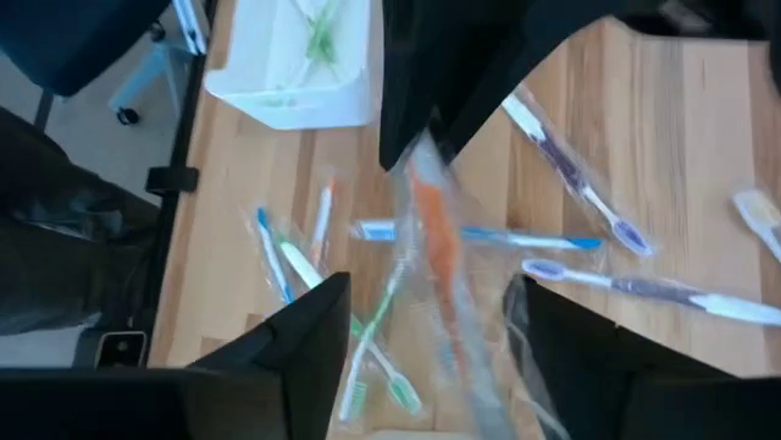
Before approaching the toothbrush at column 725, row 306, the arm must first move 223 mm to the right and 95 mm down.
